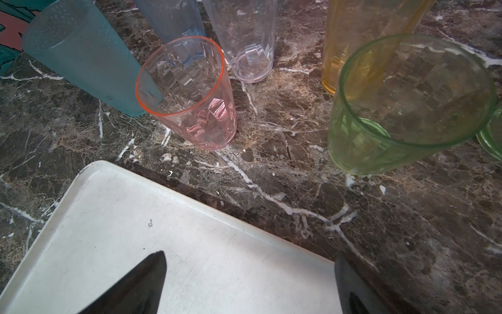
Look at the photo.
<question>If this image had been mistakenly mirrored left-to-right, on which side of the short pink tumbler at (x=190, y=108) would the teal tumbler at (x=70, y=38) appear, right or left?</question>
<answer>right</answer>
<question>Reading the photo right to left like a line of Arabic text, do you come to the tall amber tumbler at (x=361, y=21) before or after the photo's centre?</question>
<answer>before</answer>
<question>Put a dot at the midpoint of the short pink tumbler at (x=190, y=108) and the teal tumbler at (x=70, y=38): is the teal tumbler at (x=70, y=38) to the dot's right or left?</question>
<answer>left</answer>
